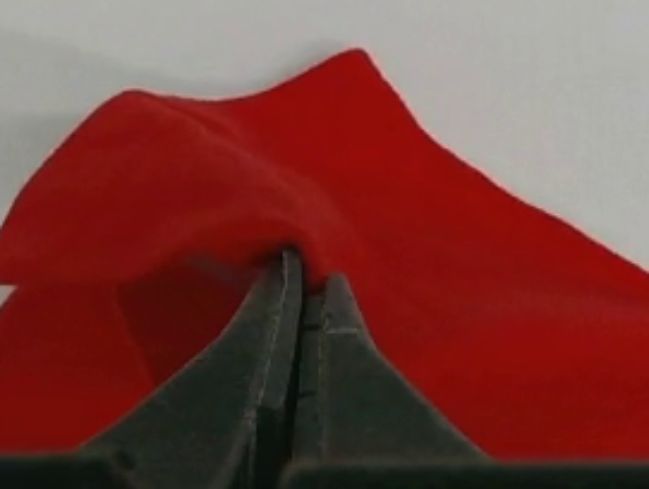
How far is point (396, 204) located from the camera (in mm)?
267

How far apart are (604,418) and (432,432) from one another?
20.8cm

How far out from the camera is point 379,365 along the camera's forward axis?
0.104 m

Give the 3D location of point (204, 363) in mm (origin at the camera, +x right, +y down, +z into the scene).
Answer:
(-13, 13, 106)

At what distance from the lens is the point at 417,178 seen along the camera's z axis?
27.1 cm

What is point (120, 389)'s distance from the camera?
22.8 centimetres

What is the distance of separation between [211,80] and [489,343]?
0.351ft

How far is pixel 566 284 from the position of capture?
0.900ft

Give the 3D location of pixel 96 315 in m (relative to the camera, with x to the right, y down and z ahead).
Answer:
(-0.056, 0.017, 0.233)

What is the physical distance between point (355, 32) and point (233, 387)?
199mm

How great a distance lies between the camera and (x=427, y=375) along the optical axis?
0.247 metres

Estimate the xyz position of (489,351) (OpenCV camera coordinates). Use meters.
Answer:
(0.045, 0.028, 0.254)

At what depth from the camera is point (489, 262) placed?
0.884 ft

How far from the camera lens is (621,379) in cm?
27.5

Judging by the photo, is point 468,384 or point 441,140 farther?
point 441,140

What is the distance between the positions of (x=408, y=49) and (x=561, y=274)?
0.082 metres

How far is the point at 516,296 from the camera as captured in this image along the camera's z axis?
0.873 ft

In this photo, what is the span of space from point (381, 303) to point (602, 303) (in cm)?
7.1

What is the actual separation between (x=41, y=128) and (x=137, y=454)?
18.9cm

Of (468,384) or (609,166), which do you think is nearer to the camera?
(468,384)
